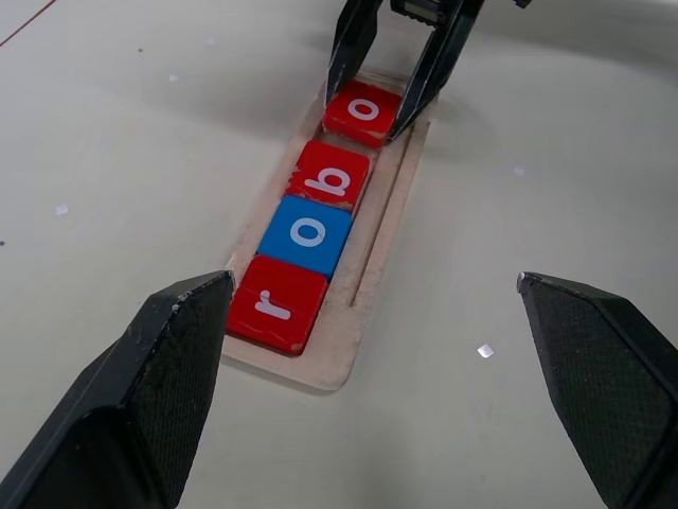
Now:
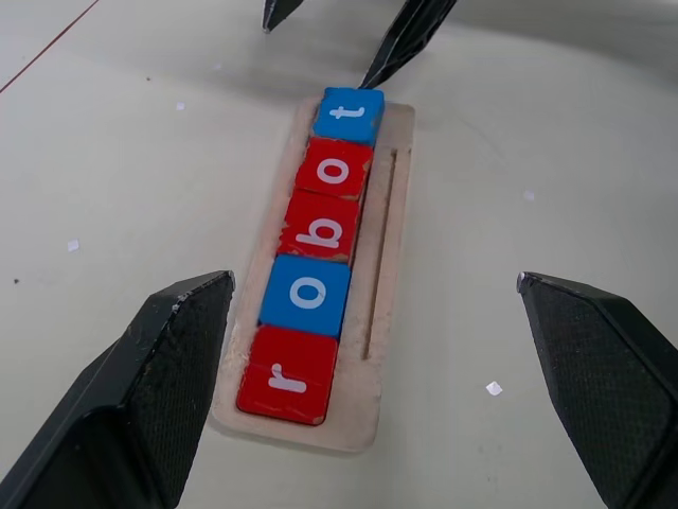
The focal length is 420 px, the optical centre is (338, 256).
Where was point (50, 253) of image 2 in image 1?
[50, 193]
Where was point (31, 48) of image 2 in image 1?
out of view
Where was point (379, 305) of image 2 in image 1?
[373, 256]
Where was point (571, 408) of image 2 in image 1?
on the gripper
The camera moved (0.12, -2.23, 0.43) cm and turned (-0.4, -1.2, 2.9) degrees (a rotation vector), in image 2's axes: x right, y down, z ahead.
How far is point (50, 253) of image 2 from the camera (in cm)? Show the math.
Same point in image 1: (50, 193)
Lens distortion: small
Corrected for the turn = (50, 193) rotated by (0.4, 1.2, -2.9) degrees = (60, 205)
Parallax in y = 205 - 253 = -48 px
Pixels from centre = 205 - 256 = -51 px
Depth = (focal length · move down - pixels from centre · move ahead) / parallax = (420 · (-2.23) - (-51) · 0.43) / (-48) = (-936.6 - (-21.93)) / (-48) = -914.67 / (-48) = 19.1 cm
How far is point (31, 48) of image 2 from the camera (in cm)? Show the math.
Same point in image 1: out of view, so can't triangulate
Depth by eye ≈ 24.8 cm
